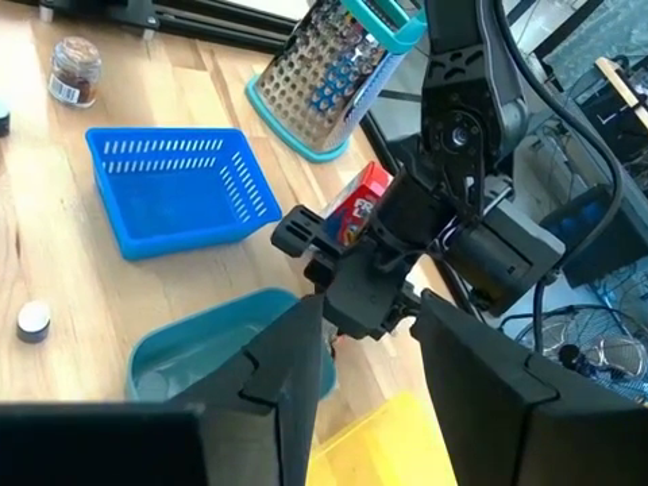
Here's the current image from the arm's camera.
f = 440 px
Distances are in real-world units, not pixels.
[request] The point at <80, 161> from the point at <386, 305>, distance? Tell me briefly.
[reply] About 31.0 centimetres, straight-line.
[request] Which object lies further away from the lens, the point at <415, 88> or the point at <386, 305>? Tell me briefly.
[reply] The point at <415, 88> is the more distant one.
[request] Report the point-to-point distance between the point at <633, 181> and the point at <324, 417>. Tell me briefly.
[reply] ~309.9 centimetres
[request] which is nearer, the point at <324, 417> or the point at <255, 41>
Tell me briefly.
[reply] The point at <324, 417> is nearer.
